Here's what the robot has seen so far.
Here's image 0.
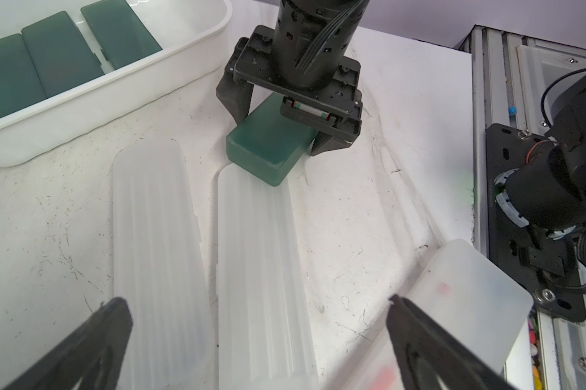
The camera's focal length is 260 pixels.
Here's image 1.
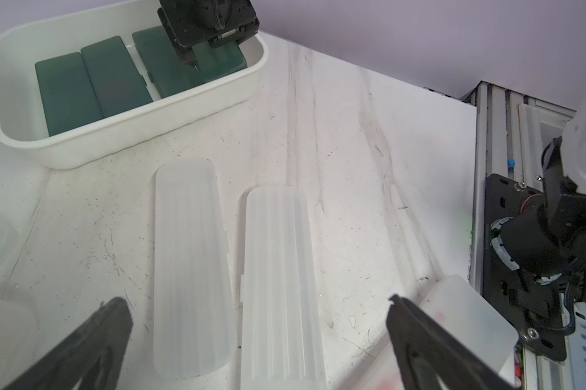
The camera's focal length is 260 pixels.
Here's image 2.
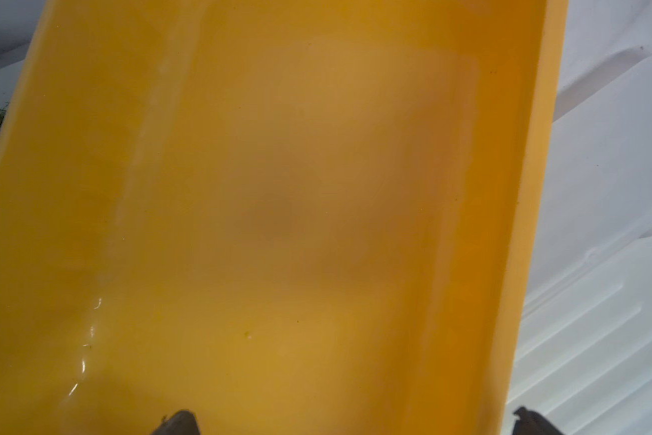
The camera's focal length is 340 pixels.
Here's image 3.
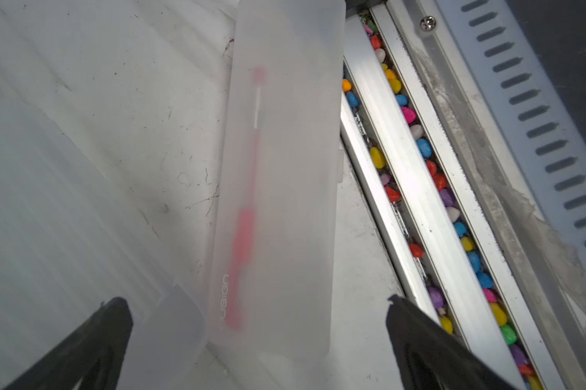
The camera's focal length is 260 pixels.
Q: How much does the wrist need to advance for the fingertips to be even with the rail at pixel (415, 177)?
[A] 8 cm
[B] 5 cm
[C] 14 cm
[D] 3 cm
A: A
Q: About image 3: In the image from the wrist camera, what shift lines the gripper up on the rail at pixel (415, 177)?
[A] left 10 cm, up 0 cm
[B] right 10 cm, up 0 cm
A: B
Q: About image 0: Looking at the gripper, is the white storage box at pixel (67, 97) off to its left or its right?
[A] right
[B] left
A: B
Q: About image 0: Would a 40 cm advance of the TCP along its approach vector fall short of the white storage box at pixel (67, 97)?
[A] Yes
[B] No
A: B
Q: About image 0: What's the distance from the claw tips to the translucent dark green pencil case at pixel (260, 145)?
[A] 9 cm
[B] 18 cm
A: B
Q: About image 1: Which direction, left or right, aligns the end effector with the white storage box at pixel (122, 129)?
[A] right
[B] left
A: B
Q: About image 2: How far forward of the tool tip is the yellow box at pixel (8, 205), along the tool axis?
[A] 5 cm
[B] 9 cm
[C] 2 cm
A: B
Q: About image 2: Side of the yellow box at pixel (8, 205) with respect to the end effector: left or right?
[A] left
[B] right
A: A
